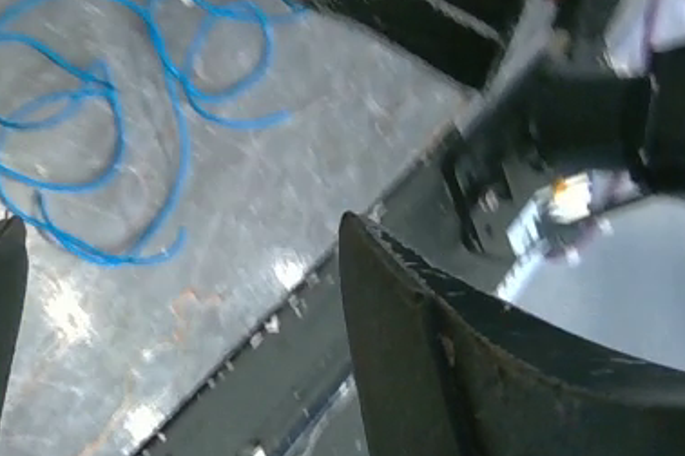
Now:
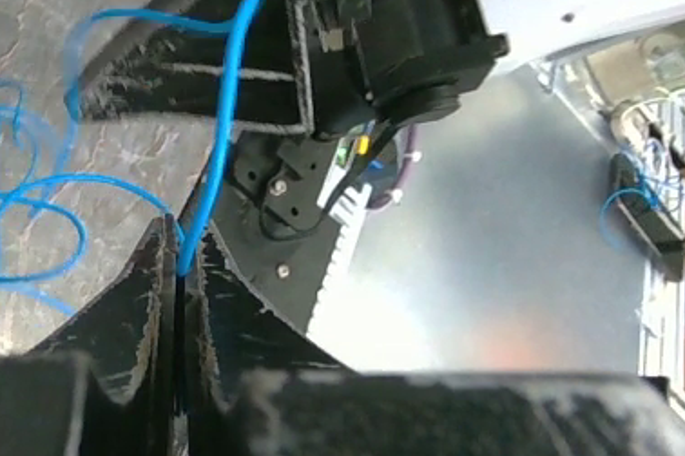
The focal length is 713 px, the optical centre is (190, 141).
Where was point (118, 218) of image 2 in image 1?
[341, 162]
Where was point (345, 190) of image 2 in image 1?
[528, 226]
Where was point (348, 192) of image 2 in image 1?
[531, 230]
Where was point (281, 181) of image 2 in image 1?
[494, 197]
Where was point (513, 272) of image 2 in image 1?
hidden
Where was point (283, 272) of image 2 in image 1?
hidden
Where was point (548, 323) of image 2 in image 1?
hidden
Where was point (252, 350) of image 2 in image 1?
on the gripper
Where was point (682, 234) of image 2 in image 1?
out of view
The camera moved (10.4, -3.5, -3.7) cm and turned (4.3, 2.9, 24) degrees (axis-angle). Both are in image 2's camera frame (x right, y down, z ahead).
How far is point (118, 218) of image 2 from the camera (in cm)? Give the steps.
Match in image 1: (341, 162)
Lens distortion: small
Without the rotation = (341, 162) rotated by (-4.3, -2.9, -24) degrees = (311, 158)
Disparity in x = 311 - 118 = 193 px
Pixels from centre = 311 - 190 = 121 px
Depth = (focal length * move right - pixels from centre * move ahead) / disparity = (713 * 10.4 - 121 * (-3.7)) / 193 = (7415.2 - (-447.7)) / 193 = 7862.9 / 193 = 40.7 cm
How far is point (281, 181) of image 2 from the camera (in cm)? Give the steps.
Match in image 1: (494, 197)
Lens distortion: small
Without the rotation = (494, 197) rotated by (-4.3, -2.9, -24) degrees = (461, 129)
Disparity in x = 461 - 281 = 180 px
Pixels from centre = 461 - 190 = 271 px
Depth = (focal length * move right - pixels from centre * move ahead) / disparity = (713 * 10.4 - 271 * (-3.7)) / 180 = (7415.2 - (-1002.7)) / 180 = 8417.9 / 180 = 46.8 cm
